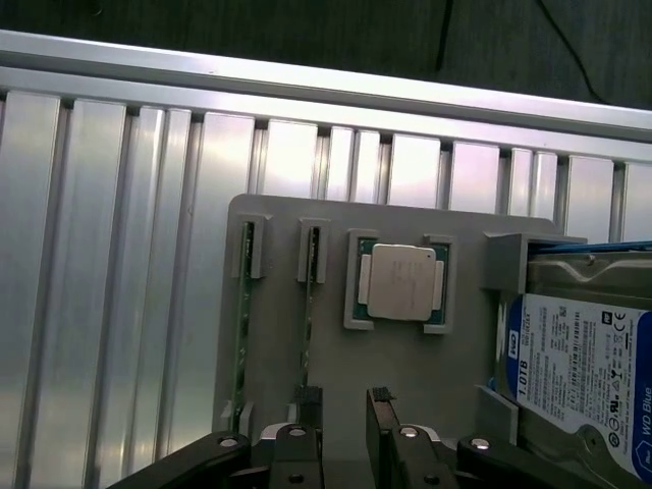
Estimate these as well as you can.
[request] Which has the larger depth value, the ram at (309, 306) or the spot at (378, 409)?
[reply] It's the ram at (309, 306).
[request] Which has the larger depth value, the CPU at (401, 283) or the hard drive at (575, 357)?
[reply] It's the CPU.
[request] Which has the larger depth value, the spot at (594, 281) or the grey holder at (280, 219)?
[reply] It's the grey holder at (280, 219).
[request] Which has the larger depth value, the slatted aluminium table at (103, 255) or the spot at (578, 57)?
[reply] It's the spot at (578, 57).
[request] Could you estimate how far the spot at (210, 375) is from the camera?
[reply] It's roughly 241 millimeters from the lens.
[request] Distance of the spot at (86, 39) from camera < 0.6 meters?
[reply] no
